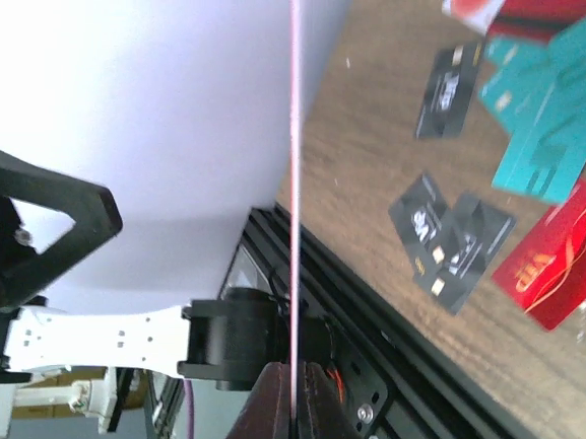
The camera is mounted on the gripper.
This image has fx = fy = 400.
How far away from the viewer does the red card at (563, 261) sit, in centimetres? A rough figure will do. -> It's roughly 25 cm from the lens.
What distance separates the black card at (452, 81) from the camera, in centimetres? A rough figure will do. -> 35 cm.
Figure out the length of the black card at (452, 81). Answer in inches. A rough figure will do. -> I'd say 3 in.
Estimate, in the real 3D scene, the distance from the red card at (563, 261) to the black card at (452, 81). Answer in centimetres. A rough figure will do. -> That's roughly 19 cm.
